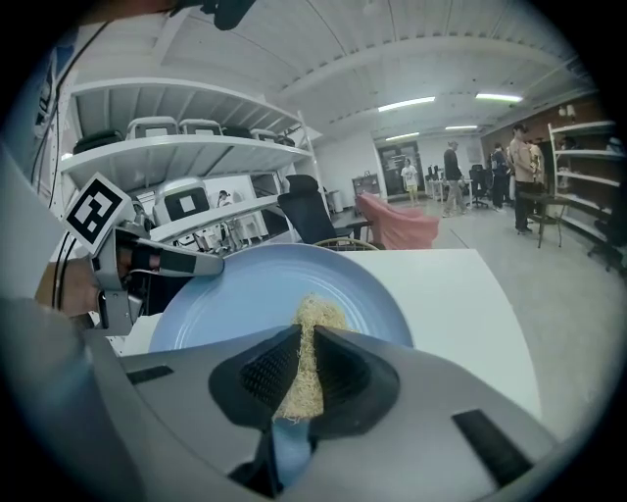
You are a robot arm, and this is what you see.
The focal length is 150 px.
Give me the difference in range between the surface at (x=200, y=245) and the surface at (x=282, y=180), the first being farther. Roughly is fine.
Approximately 2.8m.
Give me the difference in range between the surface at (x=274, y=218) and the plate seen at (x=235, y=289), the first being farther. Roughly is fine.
Approximately 4.1m.
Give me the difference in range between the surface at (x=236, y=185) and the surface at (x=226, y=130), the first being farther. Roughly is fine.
Approximately 2.8m.
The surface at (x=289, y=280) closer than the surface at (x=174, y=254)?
no
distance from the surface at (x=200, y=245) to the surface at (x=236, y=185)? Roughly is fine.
I get 2.8m.
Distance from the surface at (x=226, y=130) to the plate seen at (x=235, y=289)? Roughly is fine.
I get 1.2m.
